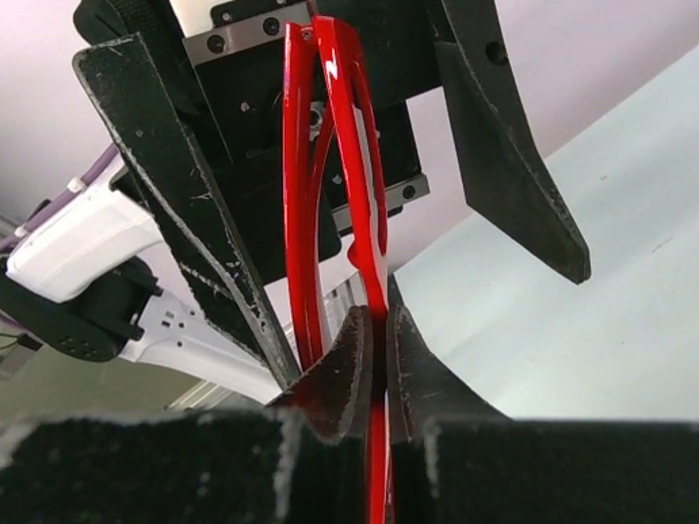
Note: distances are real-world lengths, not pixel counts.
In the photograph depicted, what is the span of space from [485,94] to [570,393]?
451mm

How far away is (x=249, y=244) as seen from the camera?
0.694ft

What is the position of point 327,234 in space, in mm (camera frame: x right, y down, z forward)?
(-9, -11, 218)

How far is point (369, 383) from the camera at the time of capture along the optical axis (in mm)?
92

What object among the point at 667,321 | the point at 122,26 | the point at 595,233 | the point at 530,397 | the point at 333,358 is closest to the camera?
the point at 333,358

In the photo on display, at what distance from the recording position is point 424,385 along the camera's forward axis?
0.286 feet

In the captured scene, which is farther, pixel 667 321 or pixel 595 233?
pixel 595 233

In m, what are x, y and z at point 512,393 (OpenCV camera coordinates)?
(0.184, 0.148, 0.586)

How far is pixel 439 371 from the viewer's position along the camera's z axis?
0.094m

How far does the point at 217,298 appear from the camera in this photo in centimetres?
17.2

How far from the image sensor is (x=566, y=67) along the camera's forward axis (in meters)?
0.735

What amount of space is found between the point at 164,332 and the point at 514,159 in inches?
16.65

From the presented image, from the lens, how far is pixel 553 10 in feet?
2.245

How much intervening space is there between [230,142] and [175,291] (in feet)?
2.261

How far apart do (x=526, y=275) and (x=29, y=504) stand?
68.1 centimetres

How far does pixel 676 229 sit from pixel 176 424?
2.122ft

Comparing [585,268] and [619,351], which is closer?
[585,268]

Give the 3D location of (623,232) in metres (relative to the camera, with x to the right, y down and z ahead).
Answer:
(0.326, -0.035, 0.606)

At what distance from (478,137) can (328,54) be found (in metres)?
0.089

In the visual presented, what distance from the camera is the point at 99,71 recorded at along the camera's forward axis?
0.166 m

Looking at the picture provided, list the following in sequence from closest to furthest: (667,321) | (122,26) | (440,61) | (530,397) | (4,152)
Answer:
(440,61) < (122,26) < (667,321) < (530,397) < (4,152)

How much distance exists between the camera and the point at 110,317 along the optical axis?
1.569ft

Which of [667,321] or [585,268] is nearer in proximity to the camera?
[585,268]
